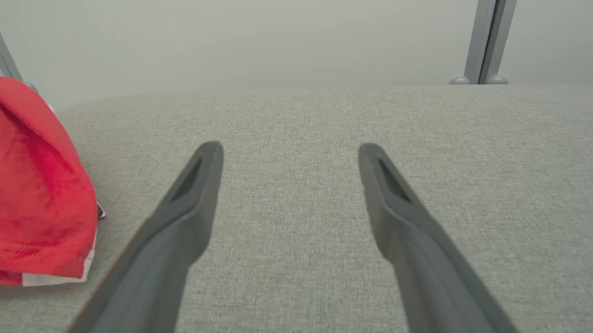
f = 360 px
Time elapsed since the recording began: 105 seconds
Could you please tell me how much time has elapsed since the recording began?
105 seconds have elapsed since the recording began.
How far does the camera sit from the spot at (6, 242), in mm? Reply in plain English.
Depth: 199 mm.
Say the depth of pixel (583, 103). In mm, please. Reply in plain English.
Pixel (583, 103) sits about 326 mm away.
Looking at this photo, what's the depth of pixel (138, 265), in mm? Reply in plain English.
About 70 mm.
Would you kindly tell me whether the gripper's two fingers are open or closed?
Open, held apart
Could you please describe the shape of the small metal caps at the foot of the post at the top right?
Rounded and dome-like
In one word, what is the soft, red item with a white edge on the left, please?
Cloth
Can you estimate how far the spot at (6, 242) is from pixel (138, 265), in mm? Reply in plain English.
Close to 185 mm.
